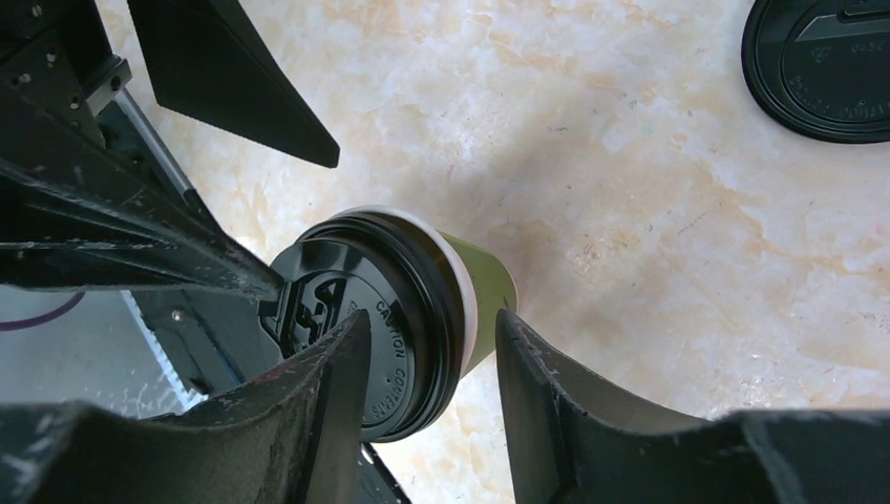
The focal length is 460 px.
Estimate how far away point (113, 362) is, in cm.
42.5
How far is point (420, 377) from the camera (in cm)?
15.0
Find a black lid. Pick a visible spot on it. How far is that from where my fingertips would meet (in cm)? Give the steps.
Where the fingertips would meet: pixel (433, 317), depth: about 14.9 cm
Black lid: pixel (354, 267), depth: about 15.6 cm
Forward = object depth - fingertip depth = 15.6 - 14.9 = 0.7 cm
Right of the fingertips: about -2.7 cm
Down from the fingertips: about -1.6 cm
Total distance = sqrt(forward^2 + right^2 + down^2) = sqrt(0.7^2 + (-2.7)^2 + (-1.6)^2) = 3.2 cm
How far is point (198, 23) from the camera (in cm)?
14.8
